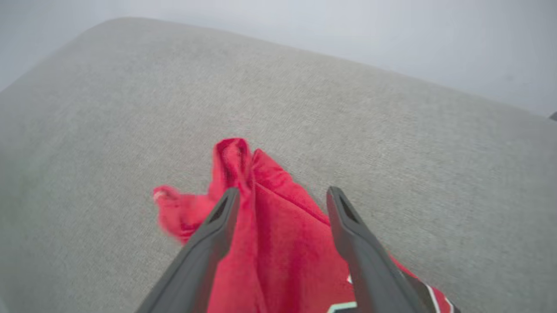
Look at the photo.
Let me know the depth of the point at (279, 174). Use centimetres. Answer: approximately 21.0 centimetres
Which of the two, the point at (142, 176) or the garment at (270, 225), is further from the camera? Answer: the point at (142, 176)
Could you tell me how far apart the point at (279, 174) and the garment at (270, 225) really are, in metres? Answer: approximately 0.050 metres
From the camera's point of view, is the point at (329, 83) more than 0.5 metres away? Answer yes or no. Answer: no
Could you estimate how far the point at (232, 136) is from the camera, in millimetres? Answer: approximately 253 millimetres
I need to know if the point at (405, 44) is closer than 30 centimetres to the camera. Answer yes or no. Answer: no
